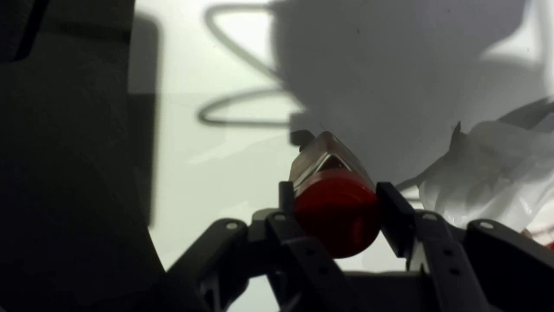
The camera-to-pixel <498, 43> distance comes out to 24 centimeters.
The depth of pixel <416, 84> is 26 centimeters.
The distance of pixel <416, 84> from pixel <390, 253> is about 18 centimeters.
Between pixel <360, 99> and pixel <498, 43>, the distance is 11 centimeters.
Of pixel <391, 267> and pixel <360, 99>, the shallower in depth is pixel <360, 99>.
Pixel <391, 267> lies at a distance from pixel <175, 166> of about 25 centimeters.
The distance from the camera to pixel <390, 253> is 33 centimeters.
